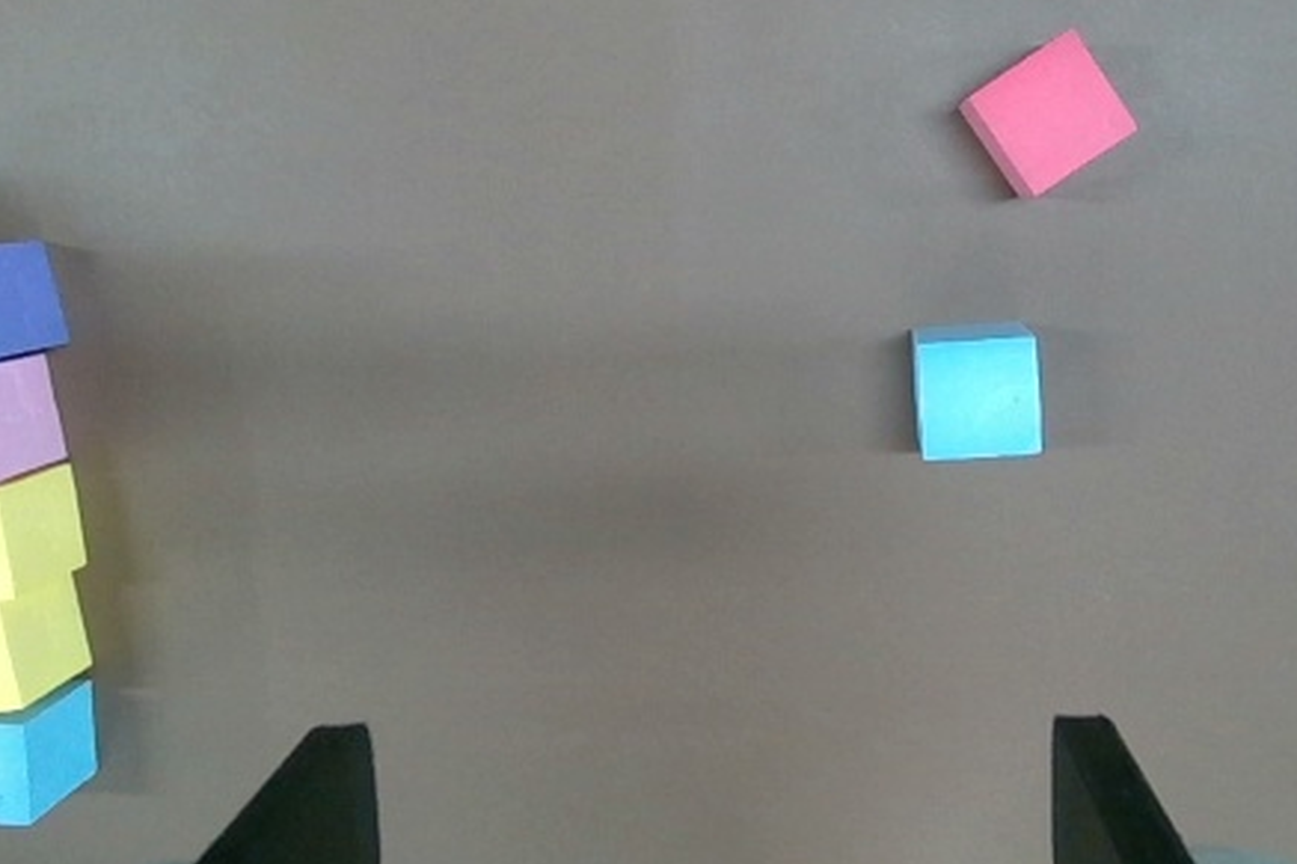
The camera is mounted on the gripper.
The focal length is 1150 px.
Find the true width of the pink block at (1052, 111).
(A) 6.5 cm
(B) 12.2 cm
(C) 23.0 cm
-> (A)
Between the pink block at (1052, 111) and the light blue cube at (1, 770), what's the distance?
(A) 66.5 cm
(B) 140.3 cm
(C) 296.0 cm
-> (A)
